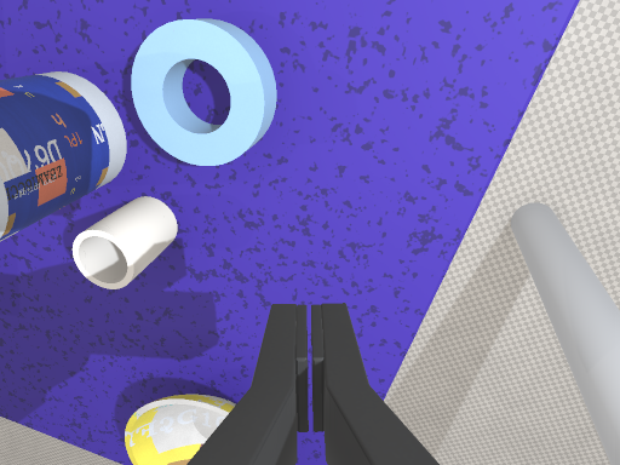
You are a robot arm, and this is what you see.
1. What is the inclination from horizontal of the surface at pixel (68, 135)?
90 deg
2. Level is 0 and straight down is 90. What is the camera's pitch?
62 deg
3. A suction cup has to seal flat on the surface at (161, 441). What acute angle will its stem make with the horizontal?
44 deg
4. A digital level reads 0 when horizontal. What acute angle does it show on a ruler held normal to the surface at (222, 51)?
90 deg
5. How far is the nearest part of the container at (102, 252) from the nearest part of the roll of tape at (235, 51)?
3.8 cm
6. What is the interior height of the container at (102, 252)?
4.3 cm
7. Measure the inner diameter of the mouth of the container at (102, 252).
2.6 cm
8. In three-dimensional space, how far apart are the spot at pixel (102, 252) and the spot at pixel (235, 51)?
12.3 cm
